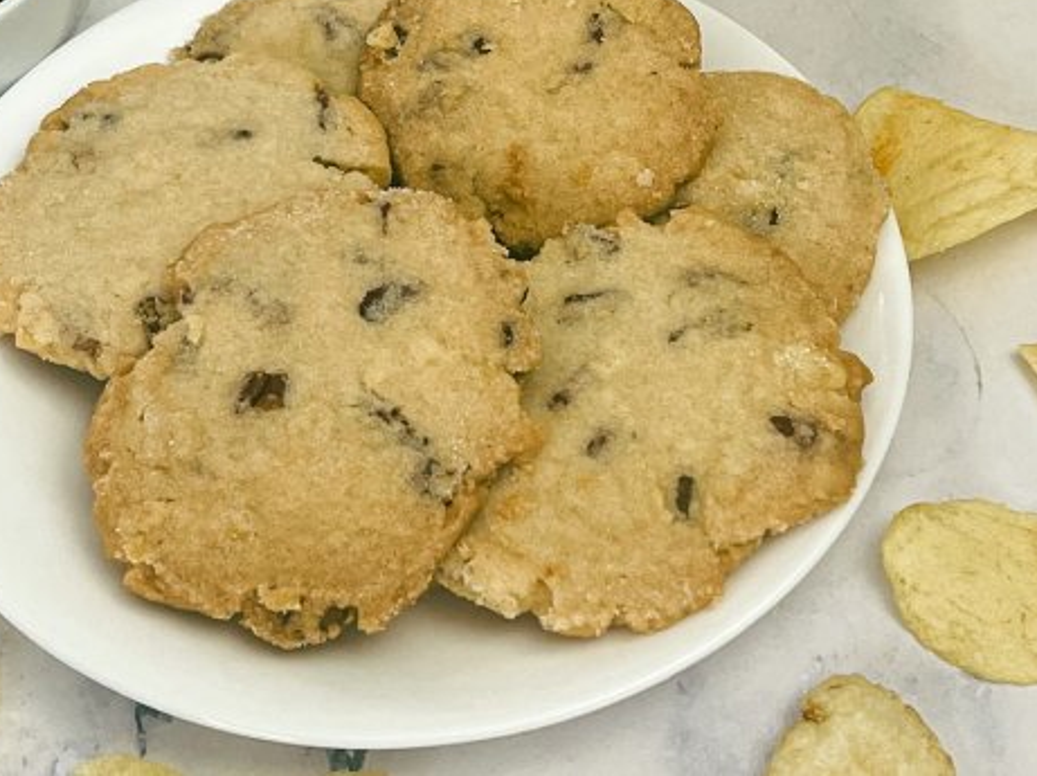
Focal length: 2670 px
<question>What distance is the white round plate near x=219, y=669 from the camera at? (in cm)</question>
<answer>That's 47.3 cm.</answer>
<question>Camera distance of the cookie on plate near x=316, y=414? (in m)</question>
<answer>Somewhere near 0.488 m.</answer>
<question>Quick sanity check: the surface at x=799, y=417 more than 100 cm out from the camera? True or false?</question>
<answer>False</answer>
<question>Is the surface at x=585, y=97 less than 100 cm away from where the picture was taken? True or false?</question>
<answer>True</answer>
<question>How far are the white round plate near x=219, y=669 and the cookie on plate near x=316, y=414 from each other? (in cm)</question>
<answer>Around 4.9 cm.</answer>
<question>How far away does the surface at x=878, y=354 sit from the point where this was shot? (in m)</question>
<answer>The depth is 0.518 m.</answer>
